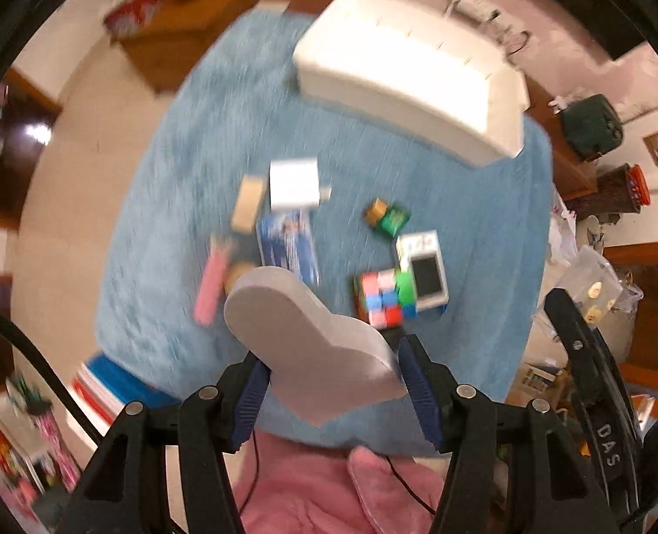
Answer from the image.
(1) Pick the farther one: the point at (150, 127) or the point at (216, 238).
Solution: point at (150, 127)
(2) Is a blue tissue pack visible? Reply YES or NO.
Solution: YES
(3) Where in the image do you see a pink stick, and how far from the camera (in inches)? It may not be in the frame, in which case answer NOT_FOUND.
Solution: (210, 290), 12 inches
(4) How far away from the viewer does the point at (121, 170) sit? Answer in inches. A rough figure will do. Leave out the unit.
Solution: 36
(5) Is the point at (150, 116) farther from the camera than the tan block at (247, 205)? Reply YES or NO. It may not be in the frame, in which case answer NOT_FOUND.
Solution: YES
(6) Give a pixel on a white heart-shaped block, and its distance along the optical axis in inches. It may not be in the frame, in which case answer NOT_FOUND.
Solution: (308, 342), 4 inches
